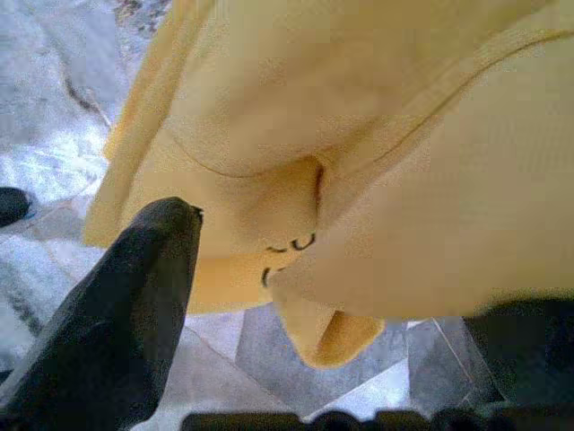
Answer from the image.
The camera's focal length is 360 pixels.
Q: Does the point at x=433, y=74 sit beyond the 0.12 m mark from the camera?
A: Nope.
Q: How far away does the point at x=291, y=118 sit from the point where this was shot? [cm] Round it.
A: 8 cm.
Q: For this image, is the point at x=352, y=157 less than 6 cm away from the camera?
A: Nope.
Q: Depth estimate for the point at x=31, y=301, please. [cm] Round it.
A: 58 cm.
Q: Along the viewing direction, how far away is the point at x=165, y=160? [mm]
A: 116 mm.
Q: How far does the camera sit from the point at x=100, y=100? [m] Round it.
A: 0.68 m.
